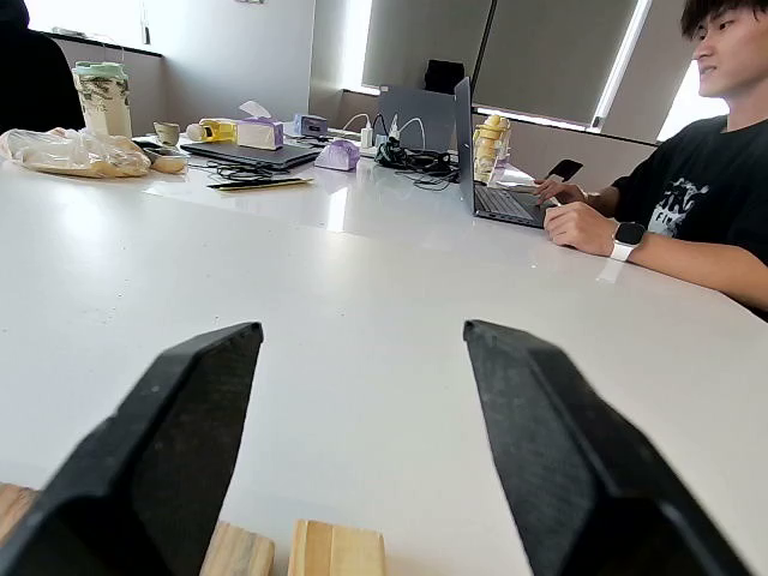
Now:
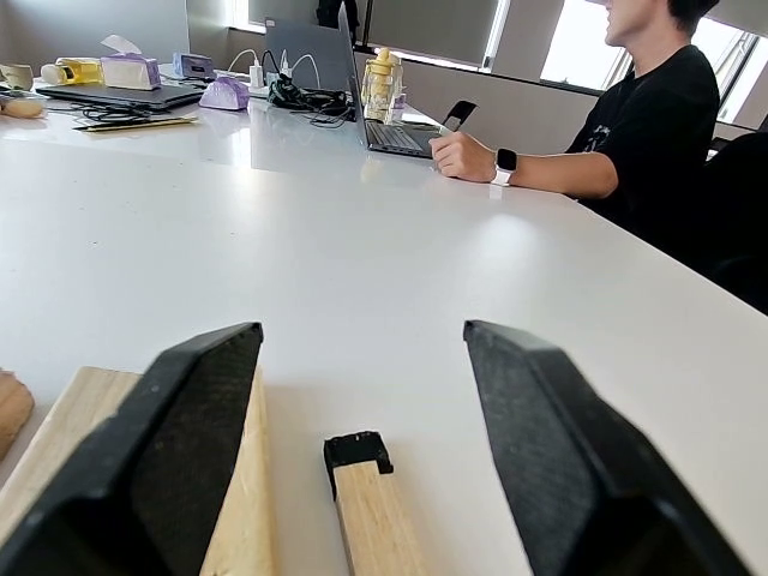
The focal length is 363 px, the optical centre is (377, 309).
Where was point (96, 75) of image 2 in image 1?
[231, 134]
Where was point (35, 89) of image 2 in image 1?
[180, 145]
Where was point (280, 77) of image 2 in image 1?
[389, 140]
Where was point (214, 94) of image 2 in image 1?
[328, 155]
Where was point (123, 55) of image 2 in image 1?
[255, 119]
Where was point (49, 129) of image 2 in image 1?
[187, 184]
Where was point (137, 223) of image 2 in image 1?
[248, 291]
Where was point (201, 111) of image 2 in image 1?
[315, 170]
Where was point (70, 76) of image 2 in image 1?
[209, 134]
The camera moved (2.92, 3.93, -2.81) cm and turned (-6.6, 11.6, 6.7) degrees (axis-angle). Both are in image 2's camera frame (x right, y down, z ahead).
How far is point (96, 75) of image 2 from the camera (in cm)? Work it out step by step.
Same point in image 1: (231, 134)
Lens distortion: small
Without the rotation = (231, 134) rotated by (6.6, -11.6, -6.7) degrees = (95, 80)
Disparity in y = 80 - 75 = 5 px, too small to triangulate
Estimated depth: about 79.2 cm
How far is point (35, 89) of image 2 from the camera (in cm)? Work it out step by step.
Same point in image 1: (180, 145)
Lens distortion: too large to triangulate
Estimated depth: about 68.2 cm
